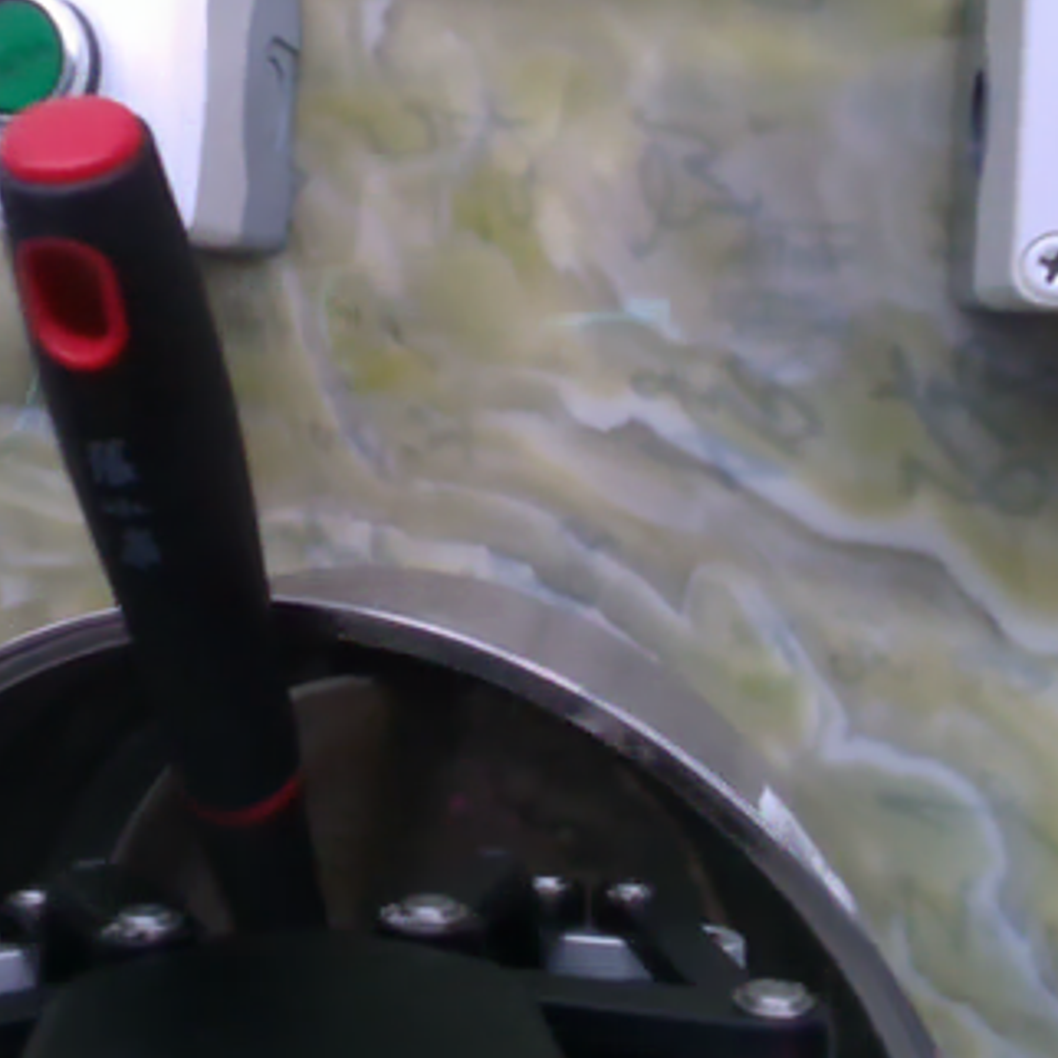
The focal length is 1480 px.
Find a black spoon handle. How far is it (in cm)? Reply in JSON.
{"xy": [100, 251], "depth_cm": 17.5}
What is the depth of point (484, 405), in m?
0.37
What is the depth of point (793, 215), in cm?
34.6
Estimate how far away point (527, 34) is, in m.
0.36
